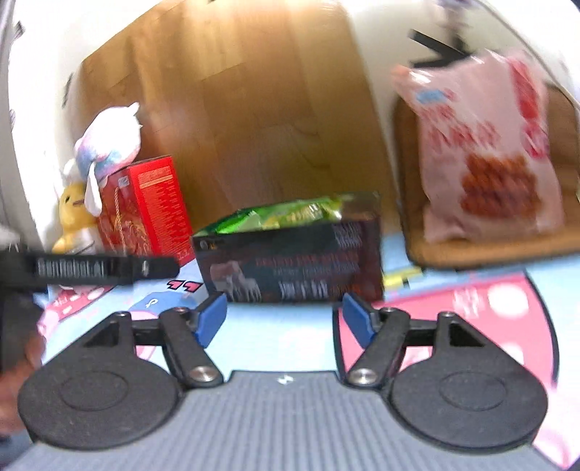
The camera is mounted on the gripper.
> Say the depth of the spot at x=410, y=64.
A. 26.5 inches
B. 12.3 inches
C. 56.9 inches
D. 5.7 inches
B
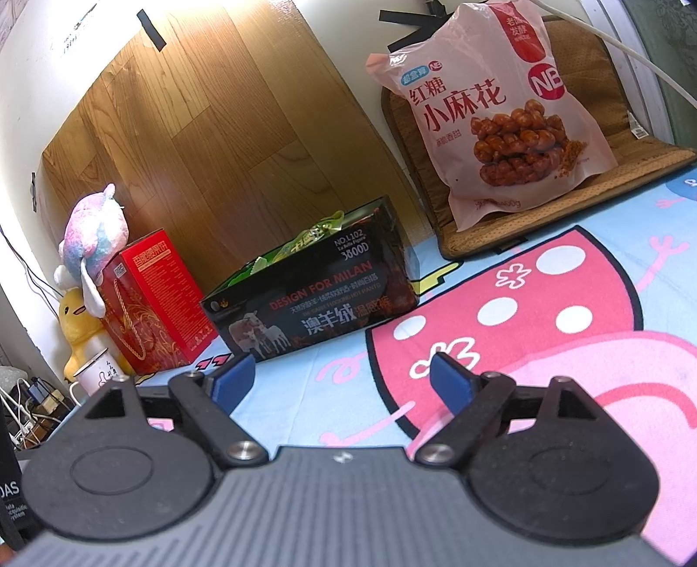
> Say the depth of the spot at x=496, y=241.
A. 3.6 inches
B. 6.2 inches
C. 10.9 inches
C
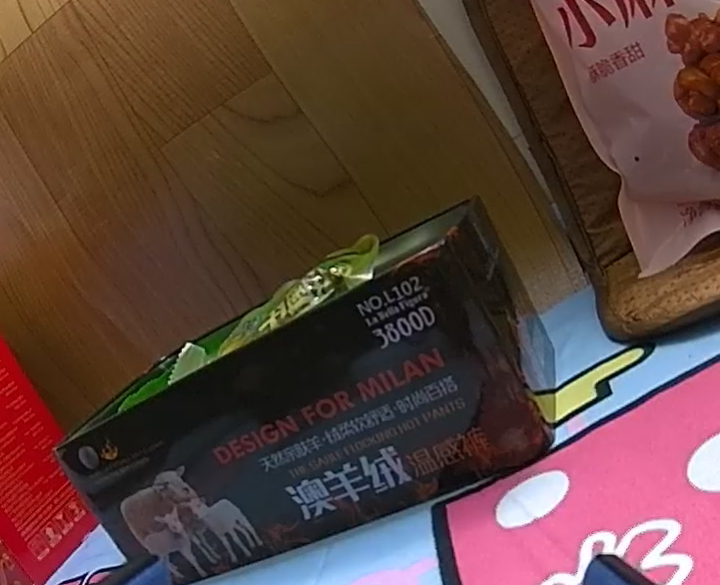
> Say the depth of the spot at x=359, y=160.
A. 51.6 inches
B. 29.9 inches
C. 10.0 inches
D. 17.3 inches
D
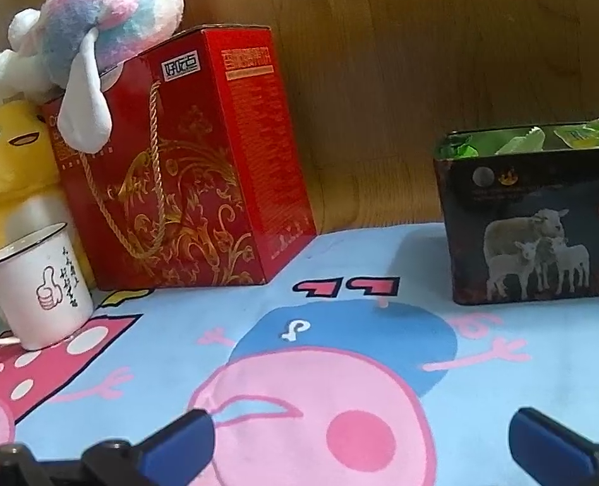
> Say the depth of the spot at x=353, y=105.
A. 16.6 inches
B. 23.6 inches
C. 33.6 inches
A
